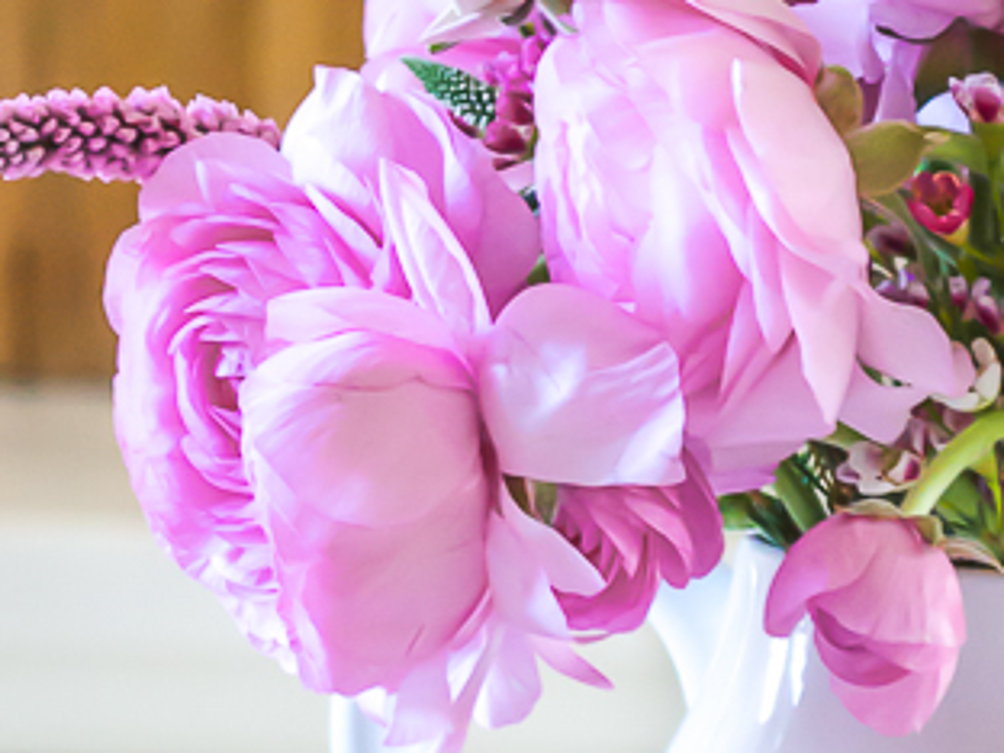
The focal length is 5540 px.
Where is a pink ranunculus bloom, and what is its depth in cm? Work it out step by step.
Position in the image: (442, 471)
Edges: (416, 741), (423, 188)
Apparent size = sqrt((423 - 416)**2 + (741 - 188)**2) = 553 px
Real size ~ 8.1 cm
Distance from the camera = focal length * real size / apparent size = 5540 * 8.1 / 553 = 81.1 cm
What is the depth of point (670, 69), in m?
0.802
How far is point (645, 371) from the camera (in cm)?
80.0
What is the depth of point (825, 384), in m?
0.798
